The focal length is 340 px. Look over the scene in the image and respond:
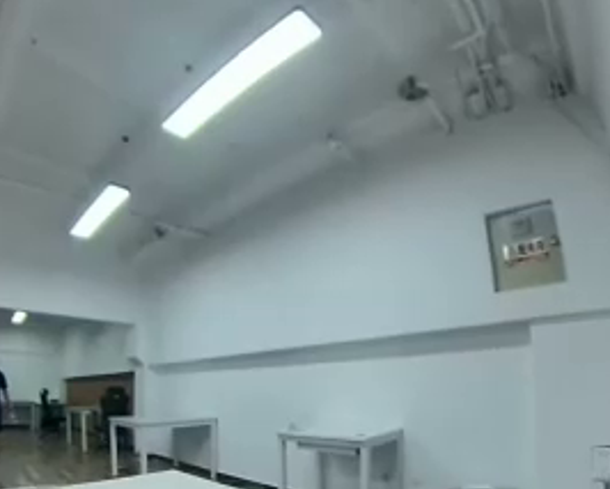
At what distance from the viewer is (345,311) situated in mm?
2835

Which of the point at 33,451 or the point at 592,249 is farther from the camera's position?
the point at 33,451

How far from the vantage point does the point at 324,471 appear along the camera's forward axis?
251.5cm

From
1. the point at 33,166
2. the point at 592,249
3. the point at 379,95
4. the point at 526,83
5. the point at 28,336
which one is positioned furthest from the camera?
the point at 28,336

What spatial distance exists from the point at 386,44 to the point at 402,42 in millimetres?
252

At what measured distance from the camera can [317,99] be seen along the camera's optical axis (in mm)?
2857

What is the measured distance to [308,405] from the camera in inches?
112.70

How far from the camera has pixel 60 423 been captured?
483.6 cm

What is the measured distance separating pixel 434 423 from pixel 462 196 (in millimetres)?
1643

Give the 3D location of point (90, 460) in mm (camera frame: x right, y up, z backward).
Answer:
(-3024, -2816, -3656)

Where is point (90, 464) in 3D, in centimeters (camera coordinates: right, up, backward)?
(-284.1, -270.4, -340.9)

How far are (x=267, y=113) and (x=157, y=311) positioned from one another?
3207 millimetres

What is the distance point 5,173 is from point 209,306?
9.165ft

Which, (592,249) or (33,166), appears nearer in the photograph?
(592,249)

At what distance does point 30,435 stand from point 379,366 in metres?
6.241

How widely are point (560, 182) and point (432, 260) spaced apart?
1.020 meters

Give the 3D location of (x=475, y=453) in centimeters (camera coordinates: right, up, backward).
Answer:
(119.0, -131.9, -192.4)

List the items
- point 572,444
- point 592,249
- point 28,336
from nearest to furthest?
point 572,444, point 592,249, point 28,336

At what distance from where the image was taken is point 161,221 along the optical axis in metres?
3.869

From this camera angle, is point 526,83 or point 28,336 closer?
point 526,83

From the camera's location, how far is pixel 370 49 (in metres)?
2.427

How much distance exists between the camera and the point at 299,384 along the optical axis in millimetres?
2991

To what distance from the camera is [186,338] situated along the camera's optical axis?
4.102 meters
